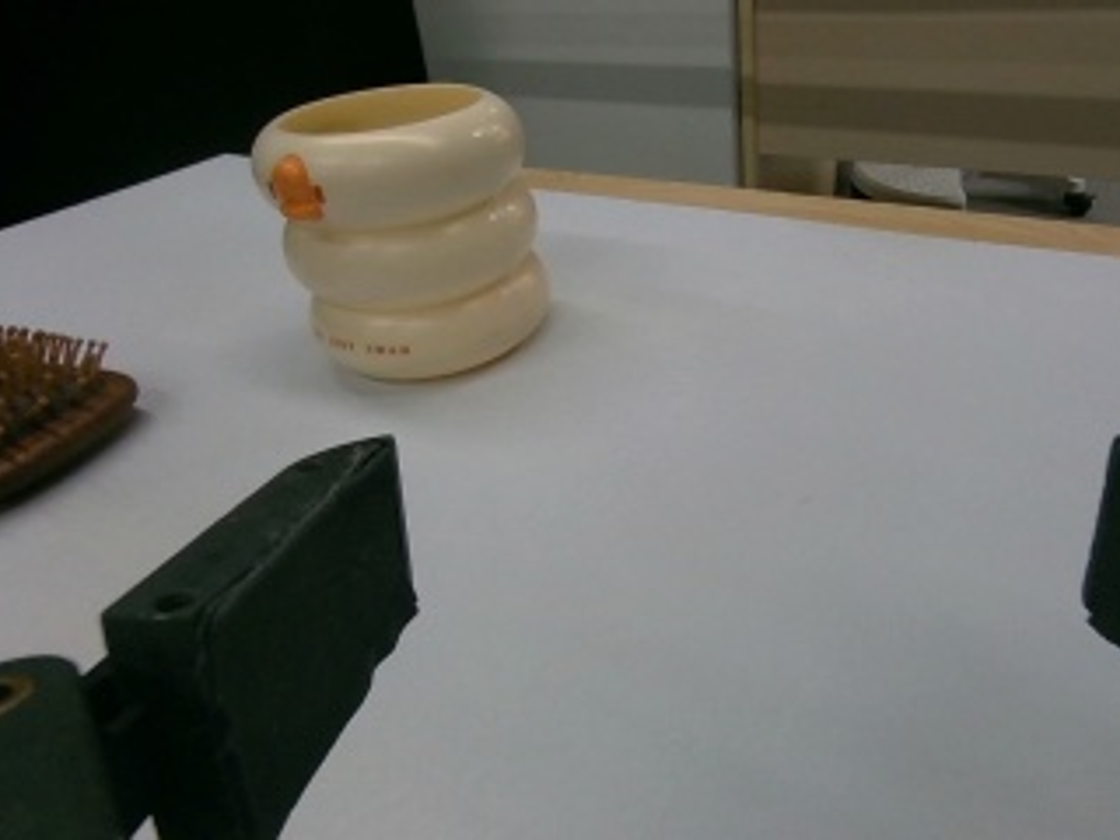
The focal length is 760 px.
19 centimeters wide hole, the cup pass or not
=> Yes.
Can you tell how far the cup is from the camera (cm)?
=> I'd estimate 27.9 centimeters.
